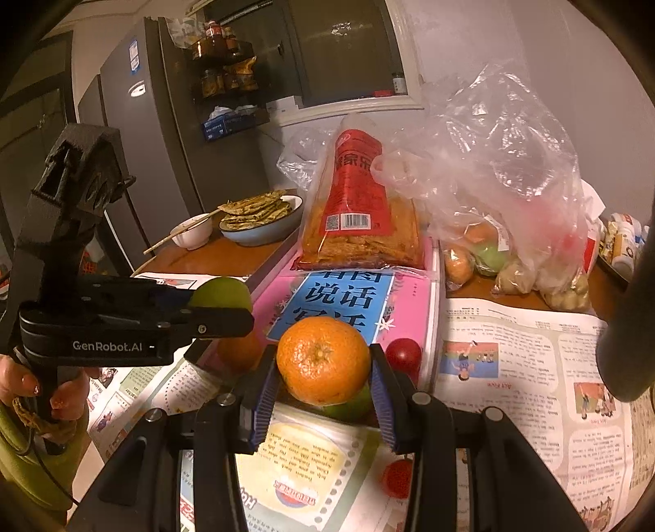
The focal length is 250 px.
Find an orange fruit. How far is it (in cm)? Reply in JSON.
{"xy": [324, 357], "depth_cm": 9.5}
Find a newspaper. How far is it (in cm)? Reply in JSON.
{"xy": [524, 362], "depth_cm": 17.7}
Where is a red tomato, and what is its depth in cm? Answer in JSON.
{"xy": [396, 477], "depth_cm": 12.2}
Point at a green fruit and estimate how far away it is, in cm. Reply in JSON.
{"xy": [221, 290], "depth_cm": 15.8}
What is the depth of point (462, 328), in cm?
23.1
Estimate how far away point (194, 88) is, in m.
0.705
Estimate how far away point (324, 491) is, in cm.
13.7
